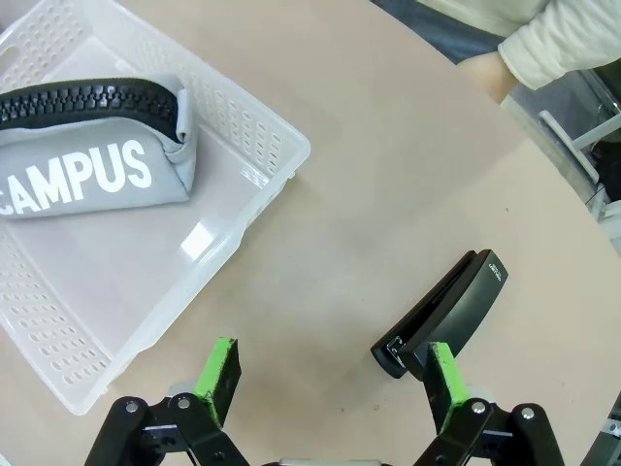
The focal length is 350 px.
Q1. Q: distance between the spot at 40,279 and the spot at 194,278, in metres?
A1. It comes to 0.169 m.

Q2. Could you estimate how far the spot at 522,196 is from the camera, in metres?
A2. I'd say 0.295 m.

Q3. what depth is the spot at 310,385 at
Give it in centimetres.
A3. Around 24.5 cm.

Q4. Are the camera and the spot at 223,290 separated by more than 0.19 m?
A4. yes

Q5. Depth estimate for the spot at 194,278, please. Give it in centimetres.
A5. 17.5 cm, roughly.

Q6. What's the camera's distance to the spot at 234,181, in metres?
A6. Maybe 0.260 m.

